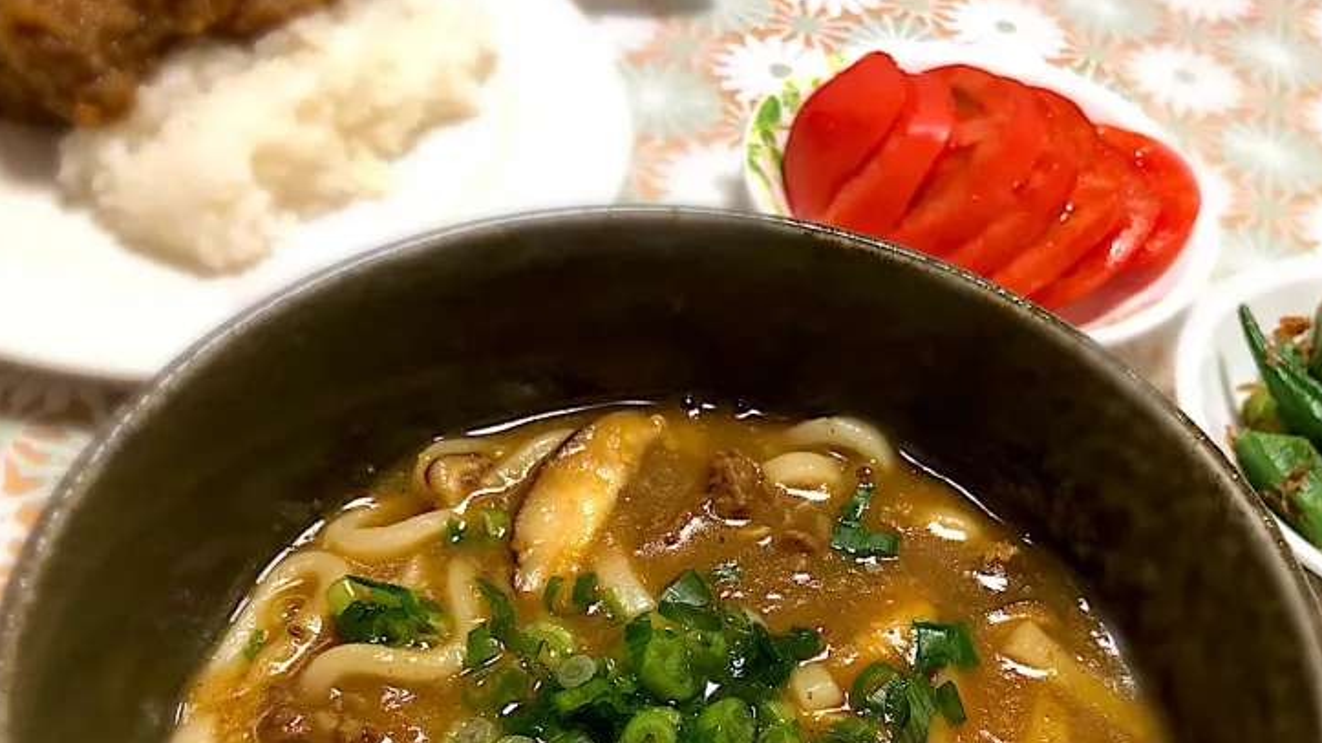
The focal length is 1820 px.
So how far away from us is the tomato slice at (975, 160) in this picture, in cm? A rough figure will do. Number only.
39
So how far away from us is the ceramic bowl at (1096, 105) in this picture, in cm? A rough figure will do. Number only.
43
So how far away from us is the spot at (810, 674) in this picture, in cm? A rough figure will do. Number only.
29
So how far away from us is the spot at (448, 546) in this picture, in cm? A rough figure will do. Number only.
30
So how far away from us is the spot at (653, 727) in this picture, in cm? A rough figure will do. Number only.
27
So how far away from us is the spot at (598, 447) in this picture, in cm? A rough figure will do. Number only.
31
